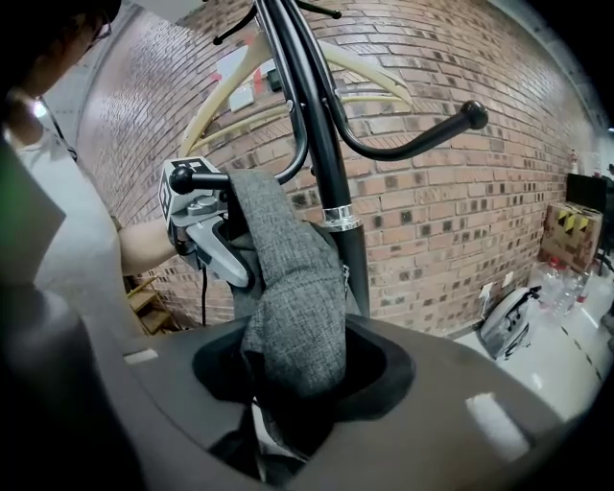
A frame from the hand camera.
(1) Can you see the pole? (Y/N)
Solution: Y
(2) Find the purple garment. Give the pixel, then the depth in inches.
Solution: I don't see the purple garment anywhere in the frame.
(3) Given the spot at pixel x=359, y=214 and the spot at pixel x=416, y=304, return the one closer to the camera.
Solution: The spot at pixel x=359, y=214
